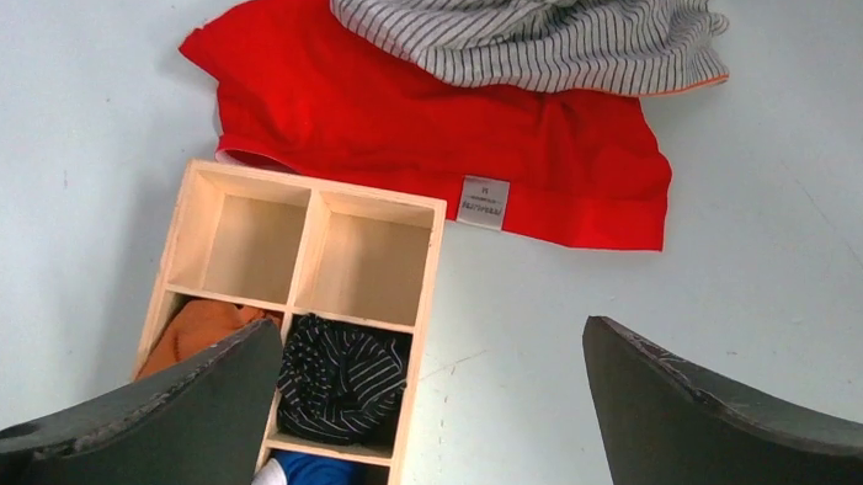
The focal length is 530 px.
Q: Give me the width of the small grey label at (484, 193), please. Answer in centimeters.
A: 3.2 cm
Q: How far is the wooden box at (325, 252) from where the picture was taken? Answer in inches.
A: 14.3 in
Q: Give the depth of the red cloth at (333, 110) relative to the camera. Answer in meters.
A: 0.375 m
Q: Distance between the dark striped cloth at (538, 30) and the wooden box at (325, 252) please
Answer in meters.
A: 0.209 m
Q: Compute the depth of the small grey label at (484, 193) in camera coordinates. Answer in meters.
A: 0.372 m
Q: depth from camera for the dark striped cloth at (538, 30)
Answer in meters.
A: 0.357 m
